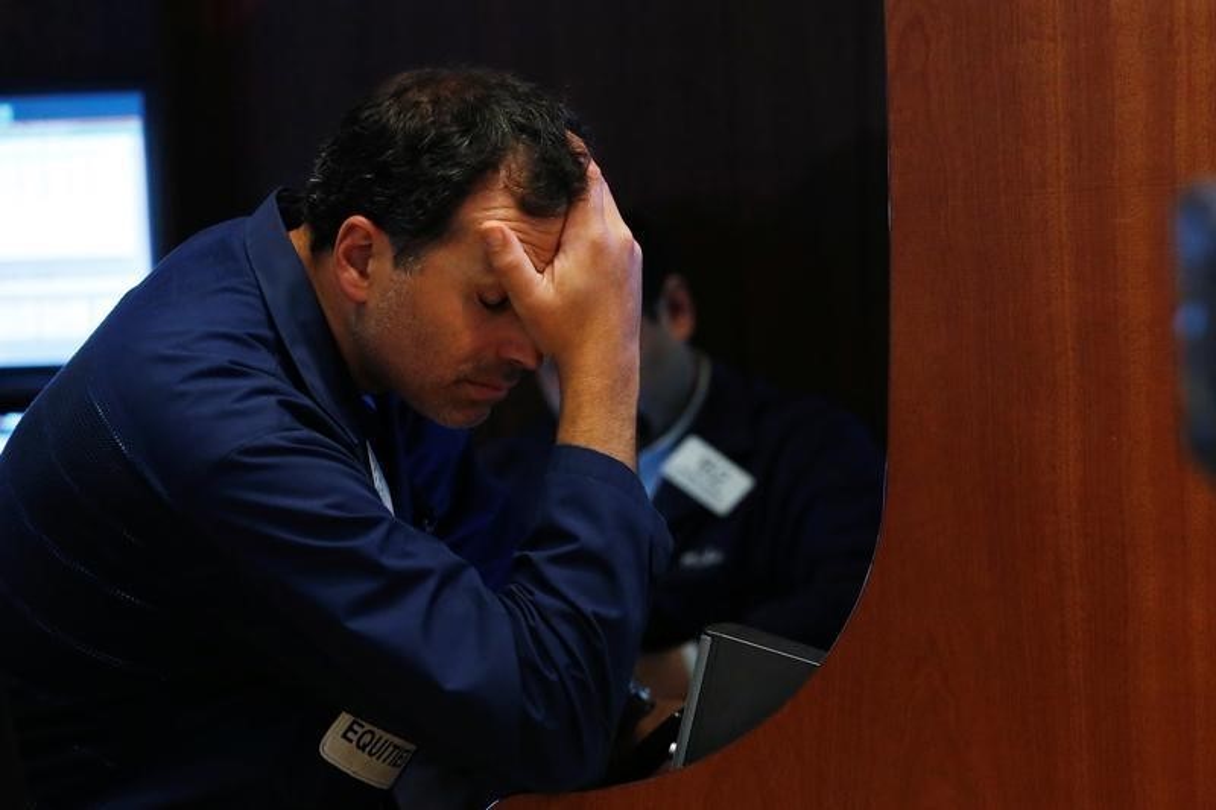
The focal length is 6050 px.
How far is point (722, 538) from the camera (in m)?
5.071
